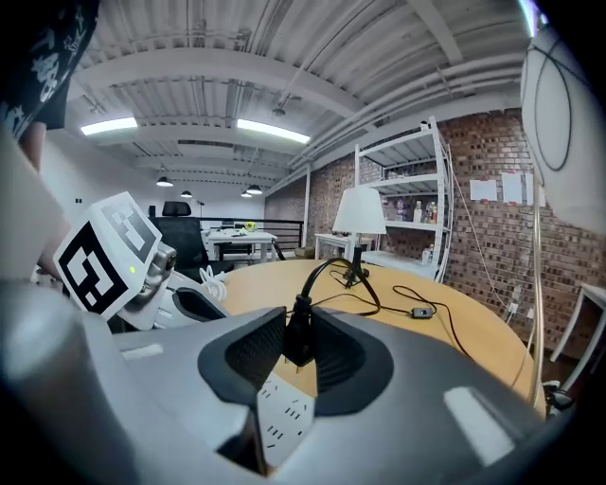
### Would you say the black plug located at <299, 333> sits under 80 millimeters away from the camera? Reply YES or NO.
NO

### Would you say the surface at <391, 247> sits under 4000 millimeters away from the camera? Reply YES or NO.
YES

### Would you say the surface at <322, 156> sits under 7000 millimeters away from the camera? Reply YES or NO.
YES

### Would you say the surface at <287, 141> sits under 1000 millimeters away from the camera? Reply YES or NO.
NO

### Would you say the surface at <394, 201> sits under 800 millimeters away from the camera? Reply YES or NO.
NO

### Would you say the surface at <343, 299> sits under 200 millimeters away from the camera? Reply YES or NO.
NO

